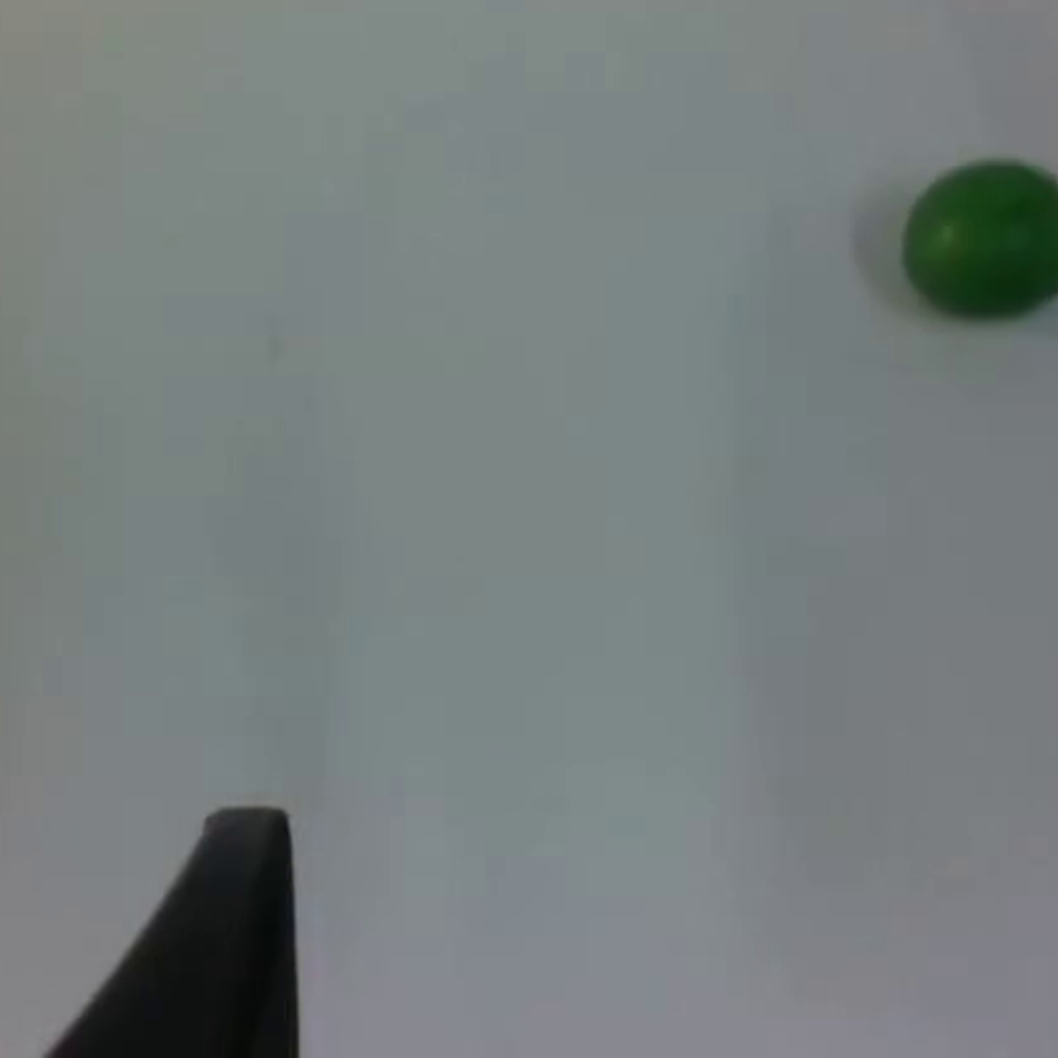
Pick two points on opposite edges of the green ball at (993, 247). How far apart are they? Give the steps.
Physical size ≈ 4.3 cm
Opposite edges: (993, 162), (993, 317)
Apparent size = 317 − 162 = 155 px
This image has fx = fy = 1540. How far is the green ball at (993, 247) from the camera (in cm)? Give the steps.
Depth = focal length × physical size ÷ apparent size = 1540 × 4.3 ÷ 155 = 42.7 cm
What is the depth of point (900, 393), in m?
0.416
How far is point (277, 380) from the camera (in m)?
0.411
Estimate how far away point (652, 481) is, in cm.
40.2
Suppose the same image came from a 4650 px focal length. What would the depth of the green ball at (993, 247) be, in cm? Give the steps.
Depth = focal length × physical size ÷ apparent size = 4650 × 4.3 ÷ 155 = 129.0 cm
